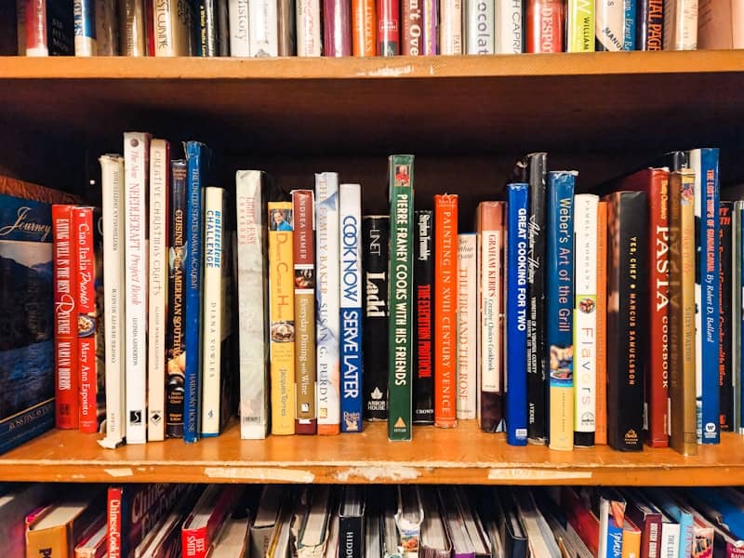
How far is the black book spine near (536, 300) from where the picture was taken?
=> That's 525 mm.
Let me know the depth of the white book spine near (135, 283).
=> It's roughly 525 mm from the lens.
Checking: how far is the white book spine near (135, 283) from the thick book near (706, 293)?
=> Estimated: 528 mm.
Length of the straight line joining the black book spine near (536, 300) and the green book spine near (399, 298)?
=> Looks like 126 mm.
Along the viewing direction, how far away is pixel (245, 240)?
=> 535 mm from the camera.
